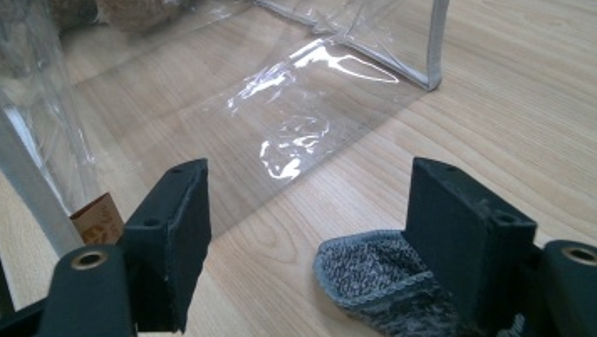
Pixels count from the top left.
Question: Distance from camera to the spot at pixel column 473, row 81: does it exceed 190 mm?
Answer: Yes.

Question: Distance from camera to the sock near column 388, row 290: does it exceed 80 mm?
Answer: Yes.

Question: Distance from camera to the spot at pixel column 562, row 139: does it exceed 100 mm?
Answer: Yes.

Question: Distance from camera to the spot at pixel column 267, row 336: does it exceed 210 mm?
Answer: No.

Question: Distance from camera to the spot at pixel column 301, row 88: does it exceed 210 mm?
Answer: Yes.

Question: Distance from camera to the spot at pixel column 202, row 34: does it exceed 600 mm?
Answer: No.

